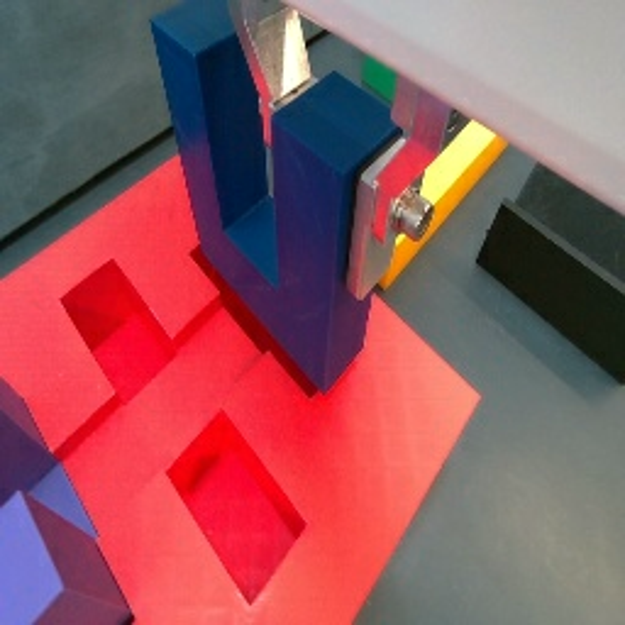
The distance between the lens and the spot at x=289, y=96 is 13.6 centimeters.
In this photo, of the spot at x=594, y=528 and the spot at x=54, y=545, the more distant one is the spot at x=594, y=528.
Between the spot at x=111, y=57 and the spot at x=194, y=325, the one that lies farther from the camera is the spot at x=111, y=57.
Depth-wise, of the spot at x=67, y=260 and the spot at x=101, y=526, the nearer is the spot at x=101, y=526.
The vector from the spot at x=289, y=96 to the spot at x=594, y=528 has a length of 24.8 centimeters.
